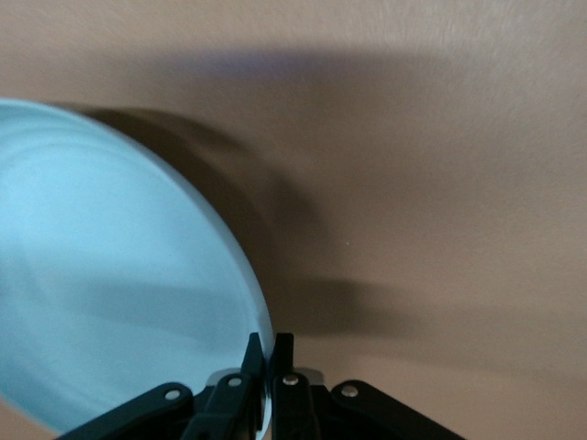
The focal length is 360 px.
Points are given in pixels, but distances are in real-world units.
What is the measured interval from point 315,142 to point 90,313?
159 mm

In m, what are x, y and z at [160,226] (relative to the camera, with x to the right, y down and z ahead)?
(-0.063, 0.003, 0.164)

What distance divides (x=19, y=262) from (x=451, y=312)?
22.4 centimetres

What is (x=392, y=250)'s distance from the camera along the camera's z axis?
0.501 feet

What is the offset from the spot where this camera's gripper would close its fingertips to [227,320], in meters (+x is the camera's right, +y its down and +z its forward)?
(-0.023, -0.011, 0.011)

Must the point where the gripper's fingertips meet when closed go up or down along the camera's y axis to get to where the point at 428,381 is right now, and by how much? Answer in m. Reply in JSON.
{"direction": "down", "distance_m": 0.021}

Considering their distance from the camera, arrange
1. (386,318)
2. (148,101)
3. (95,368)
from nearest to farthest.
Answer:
(148,101)
(386,318)
(95,368)

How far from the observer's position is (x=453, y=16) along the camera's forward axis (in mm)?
115

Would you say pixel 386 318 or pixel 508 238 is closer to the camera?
pixel 508 238

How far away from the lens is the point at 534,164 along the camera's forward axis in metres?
0.128

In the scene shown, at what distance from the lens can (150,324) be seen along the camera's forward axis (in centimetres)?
19.1

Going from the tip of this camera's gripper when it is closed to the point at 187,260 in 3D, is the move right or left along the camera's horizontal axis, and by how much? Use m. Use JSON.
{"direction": "left", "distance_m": 0.040}

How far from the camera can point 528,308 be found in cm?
15.1

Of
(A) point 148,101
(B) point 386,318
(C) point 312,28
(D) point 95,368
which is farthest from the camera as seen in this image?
(D) point 95,368

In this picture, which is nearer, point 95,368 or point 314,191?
point 314,191

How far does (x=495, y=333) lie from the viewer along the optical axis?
15.9 cm

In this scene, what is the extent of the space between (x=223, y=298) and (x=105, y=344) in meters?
0.088

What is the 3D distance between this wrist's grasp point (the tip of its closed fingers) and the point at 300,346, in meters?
0.024

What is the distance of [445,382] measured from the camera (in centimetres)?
17.6

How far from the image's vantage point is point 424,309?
16.1 centimetres

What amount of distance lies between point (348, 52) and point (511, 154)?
7.0 cm

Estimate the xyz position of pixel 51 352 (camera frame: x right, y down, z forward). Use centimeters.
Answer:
(-14.5, 7.8, 20.9)

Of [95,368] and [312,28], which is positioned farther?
[95,368]

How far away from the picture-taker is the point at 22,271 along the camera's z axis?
0.193 m

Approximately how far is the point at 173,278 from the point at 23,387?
12.5 cm

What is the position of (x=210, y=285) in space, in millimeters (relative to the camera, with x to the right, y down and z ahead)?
(-41, 31, 170)

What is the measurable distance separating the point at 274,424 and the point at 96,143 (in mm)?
133
